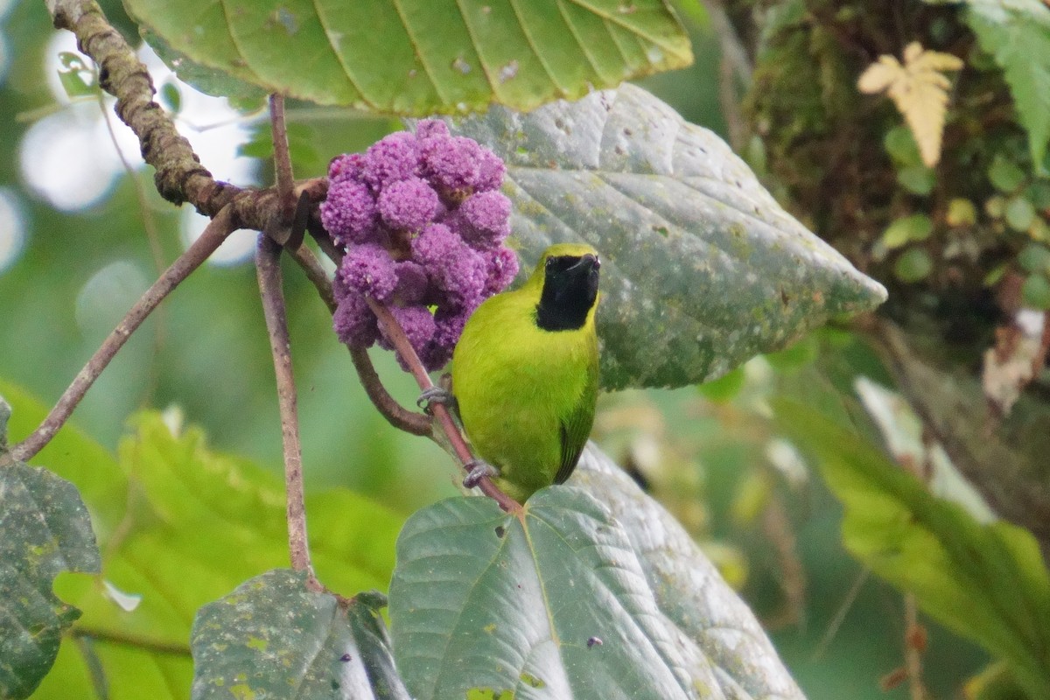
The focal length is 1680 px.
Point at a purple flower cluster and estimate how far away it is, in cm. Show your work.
Position in the image: (416, 237)
Edge pixels: (402, 365), (431, 120)
Size in the image = √((431 − 402)² + (365 − 120)²) = 247 px
True size ≈ 10.0 cm
Depth = focal length × true size ÷ size in the image = 1680 × 10.0 ÷ 247 = 68.0 cm
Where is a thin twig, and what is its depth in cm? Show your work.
Position in the image: (283, 401)
Edge pixels: (264, 234), (311, 587)
Size in the image = √((311 − 264)² + (587 − 234)²) = 356 px
True size ≈ 13.7 cm
Depth = focal length × true size ÷ size in the image = 1680 × 13.7 ÷ 356 = 64.7 cm
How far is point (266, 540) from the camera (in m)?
0.977
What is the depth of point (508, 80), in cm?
61.6
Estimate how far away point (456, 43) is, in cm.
60.9
